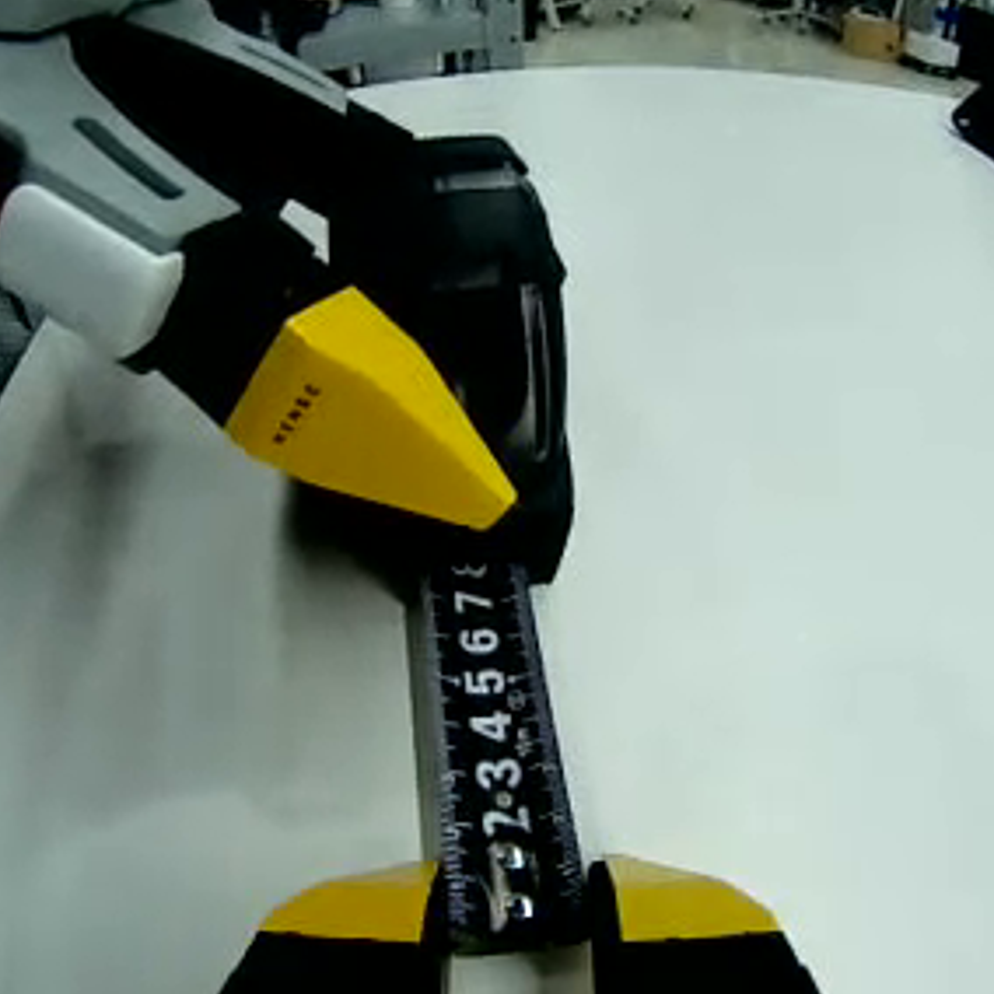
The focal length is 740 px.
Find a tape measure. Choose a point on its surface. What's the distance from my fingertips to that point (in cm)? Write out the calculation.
Where the fingertips would meet: pixel (519, 856), depth ≈ 12.5 cm
Tape measure: pixel (512, 866), depth ≈ 11.4 cm
Ahead = object depth − fingertip depth = 11.4 − 12.5 = -1.1 cm
Right of the fingertips ≈ -0.1 cm
Down from the fingertips ≈ -0.4 cm
Total distance = √(ahead² + right² + down²) = √((-1.1)² + (-0.1)² + (-0.4)²) = 1.2 cm
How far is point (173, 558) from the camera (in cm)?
17.9
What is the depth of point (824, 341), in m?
0.23
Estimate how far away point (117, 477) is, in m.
0.20
